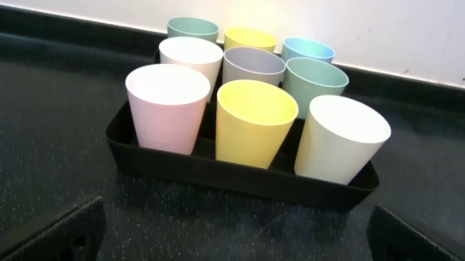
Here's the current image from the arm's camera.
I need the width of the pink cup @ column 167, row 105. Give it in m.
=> 0.066 m, roughly.
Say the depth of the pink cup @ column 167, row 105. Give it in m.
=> The camera is 0.231 m from the pink cup @ column 167, row 105.
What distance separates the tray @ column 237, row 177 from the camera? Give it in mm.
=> 264 mm or so.
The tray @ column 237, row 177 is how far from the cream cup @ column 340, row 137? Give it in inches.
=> Roughly 3.9 in in a straight line.
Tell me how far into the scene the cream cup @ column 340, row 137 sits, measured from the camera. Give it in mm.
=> Its depth is about 231 mm.
